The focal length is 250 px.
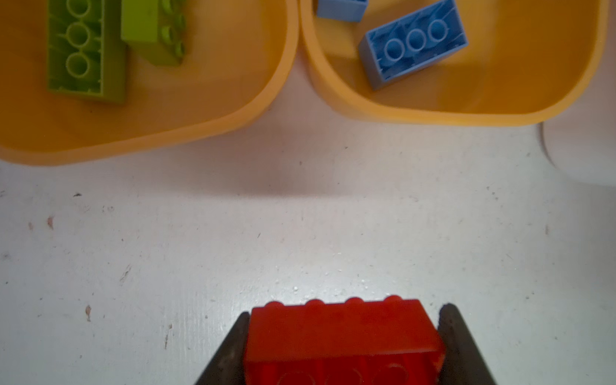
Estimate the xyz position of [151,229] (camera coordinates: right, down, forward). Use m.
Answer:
(-0.111, 0.024, 0.178)

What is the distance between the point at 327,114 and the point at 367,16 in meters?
0.07

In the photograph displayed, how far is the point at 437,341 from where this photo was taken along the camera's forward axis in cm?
7.7

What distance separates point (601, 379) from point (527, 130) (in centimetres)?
22.0

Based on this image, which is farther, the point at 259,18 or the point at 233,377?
the point at 259,18

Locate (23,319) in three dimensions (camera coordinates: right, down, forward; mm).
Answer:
(-196, 82, 174)

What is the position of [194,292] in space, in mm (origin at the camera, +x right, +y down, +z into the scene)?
(-83, 68, 184)

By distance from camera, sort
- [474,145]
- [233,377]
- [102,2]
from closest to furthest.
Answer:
[233,377] < [102,2] < [474,145]

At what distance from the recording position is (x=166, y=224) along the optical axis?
0.18 meters

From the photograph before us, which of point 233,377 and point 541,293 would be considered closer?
point 233,377

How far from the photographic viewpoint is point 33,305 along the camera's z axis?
6.84 inches

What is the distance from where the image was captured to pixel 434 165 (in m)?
0.20

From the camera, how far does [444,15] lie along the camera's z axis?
164 millimetres

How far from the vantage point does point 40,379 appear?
0.18 m

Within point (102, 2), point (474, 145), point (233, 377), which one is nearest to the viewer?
point (233, 377)

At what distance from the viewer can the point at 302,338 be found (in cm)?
7.9

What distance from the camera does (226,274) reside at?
0.608 feet

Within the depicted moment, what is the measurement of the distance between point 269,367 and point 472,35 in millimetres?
238

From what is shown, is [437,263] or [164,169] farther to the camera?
[437,263]

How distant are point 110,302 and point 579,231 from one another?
0.38 meters

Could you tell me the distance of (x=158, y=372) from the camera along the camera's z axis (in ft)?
0.61

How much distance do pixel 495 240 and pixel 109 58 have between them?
0.30 meters

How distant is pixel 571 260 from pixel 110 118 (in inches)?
14.70
